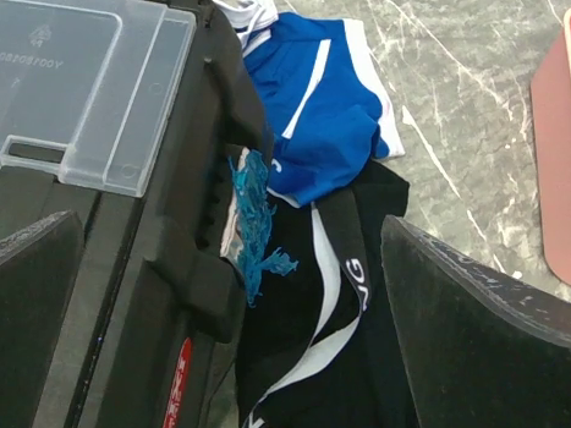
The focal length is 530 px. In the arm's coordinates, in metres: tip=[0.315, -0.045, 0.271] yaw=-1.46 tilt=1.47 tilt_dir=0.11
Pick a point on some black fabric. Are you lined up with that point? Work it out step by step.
Black fabric: pixel (344, 412)
Spot straight below the gripper: (235, 355)
Gap right in the image: about 0.071 m
Gap up in the image: about -0.013 m
Image right, in the arm's axes = (cos(yaw), sin(yaw)) = (cos(-1.46), sin(-1.46)) = (0.111, -0.994)
Image up, in the arm's axes = (-sin(yaw), cos(yaw)) = (0.994, 0.111)
Move = gap right * image right + gap up * image up = 0.071 * (0.111, -0.994) + (-0.013) * (0.994, 0.111) = (-0.005, -0.072) m
Target = tip + move = (0.315, -0.045) + (-0.005, -0.072) = (0.310, -0.117) m
Distance to move = sqrt((-0.005)^2 + (-0.072)^2) = 0.072 m
Lined up (within 0.02 m)? 0.072 >= 0.02, so no
